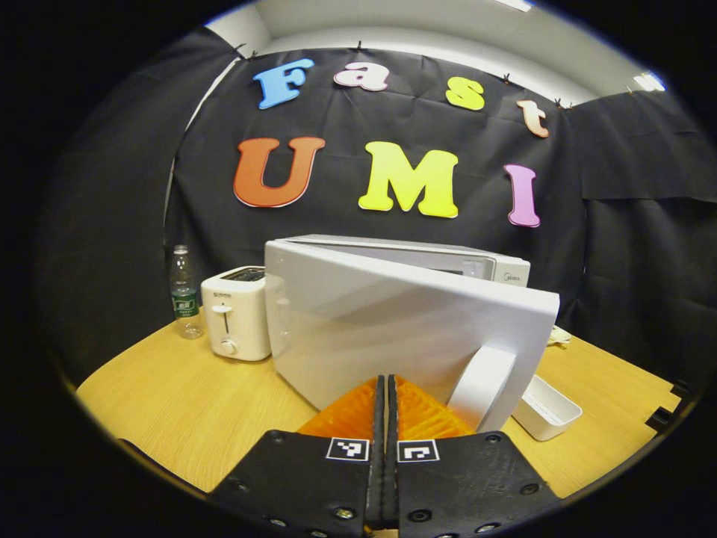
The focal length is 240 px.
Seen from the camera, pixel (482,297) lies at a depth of 11.3 centimeters.
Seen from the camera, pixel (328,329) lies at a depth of 19.8 centimeters.
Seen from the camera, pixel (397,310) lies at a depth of 14.7 centimeters.
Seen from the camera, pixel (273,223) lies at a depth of 71.0 centimeters.
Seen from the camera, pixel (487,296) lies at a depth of 11.1 centimeters.
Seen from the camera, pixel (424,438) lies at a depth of 7.2 centimeters.
